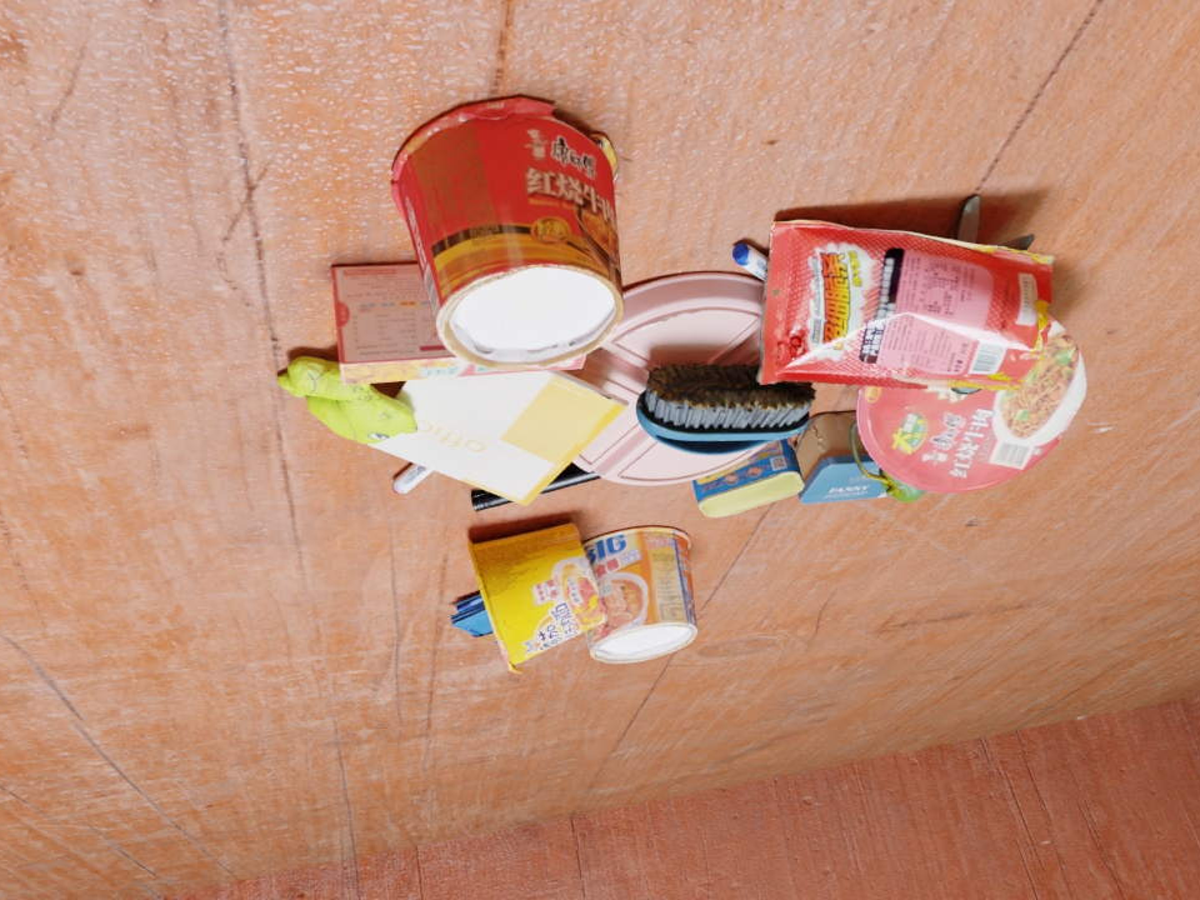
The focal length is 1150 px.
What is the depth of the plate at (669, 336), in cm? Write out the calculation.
Endpoints: (668, 274), (668, 484)
True span ≈ 16.8 cm
Span in pixels = 484 − 274 = 210 px
Distance from the camera = focal length × true span / span in pixels = 1150 × 16.8 / 210 = 92.0 cm
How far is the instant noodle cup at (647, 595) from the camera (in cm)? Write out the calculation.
Endpoints: (639, 526), (639, 662)
True span ≈ 15.2 cm
Span in pixels = 662 − 526 = 136 px
Distance from the camera = focal length × true span / span in pixels = 1150 × 15.2 / 136 = 128.5 cm
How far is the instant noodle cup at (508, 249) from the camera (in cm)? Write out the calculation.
Endpoints: (506, 97), (506, 369)
True span ≈ 16.3 cm
Span in pixels = 369 − 97 = 272 px
Distance from the camera = focal length × true span / span in pixels = 1150 × 16.3 / 272 = 68.9 cm
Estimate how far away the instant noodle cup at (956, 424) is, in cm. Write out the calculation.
Endpoints: (860, 444), (1085, 366)
True span ≈ 20.4 cm
Span in pixels = √((1085 − 860)² + (444 − 366)²) = 238 px
Distance from the camera = focal length × true span / span in pixels = 1150 × 20.4 / 238 = 98.6 cm
